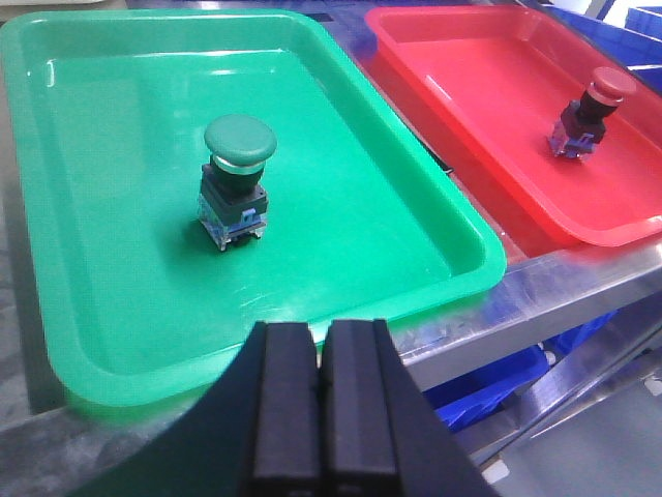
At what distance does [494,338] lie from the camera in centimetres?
30.2

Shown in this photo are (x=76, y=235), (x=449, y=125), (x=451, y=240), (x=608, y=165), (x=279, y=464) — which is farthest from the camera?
(x=608, y=165)

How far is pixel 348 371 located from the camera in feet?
0.30

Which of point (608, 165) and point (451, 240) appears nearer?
point (451, 240)

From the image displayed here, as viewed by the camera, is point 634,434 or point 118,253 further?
point 634,434

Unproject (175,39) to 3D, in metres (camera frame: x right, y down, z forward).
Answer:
(-0.125, -0.163, 0.441)

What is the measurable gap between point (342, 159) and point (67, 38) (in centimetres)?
23.6

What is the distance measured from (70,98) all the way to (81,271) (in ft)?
0.55

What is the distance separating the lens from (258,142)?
27.1 centimetres

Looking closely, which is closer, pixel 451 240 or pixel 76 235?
pixel 76 235

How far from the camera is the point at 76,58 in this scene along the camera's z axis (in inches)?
16.14

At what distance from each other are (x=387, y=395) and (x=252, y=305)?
21.0 cm

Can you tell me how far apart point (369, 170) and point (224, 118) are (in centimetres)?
15.0

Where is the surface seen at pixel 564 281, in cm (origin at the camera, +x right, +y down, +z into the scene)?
(15.9, 3.4, 33.4)

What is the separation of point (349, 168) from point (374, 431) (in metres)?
0.32

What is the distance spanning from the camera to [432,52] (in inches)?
21.72

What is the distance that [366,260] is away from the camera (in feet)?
1.10

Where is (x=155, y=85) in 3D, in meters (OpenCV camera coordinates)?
(-0.132, -0.116, 0.412)

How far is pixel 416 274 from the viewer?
0.34 metres

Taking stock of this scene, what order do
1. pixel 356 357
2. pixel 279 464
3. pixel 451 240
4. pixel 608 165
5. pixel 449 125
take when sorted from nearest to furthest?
pixel 279 464
pixel 356 357
pixel 451 240
pixel 449 125
pixel 608 165

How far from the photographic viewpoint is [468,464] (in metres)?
0.07

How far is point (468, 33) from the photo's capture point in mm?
586

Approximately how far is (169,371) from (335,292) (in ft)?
0.39
